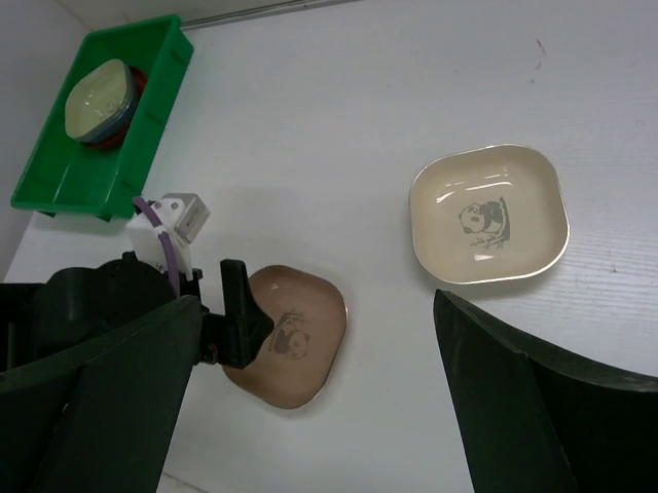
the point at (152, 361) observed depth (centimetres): 10.8
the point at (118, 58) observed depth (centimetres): 80.1
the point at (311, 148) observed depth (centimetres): 55.0
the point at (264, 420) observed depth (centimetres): 45.0
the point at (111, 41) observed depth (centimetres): 77.2
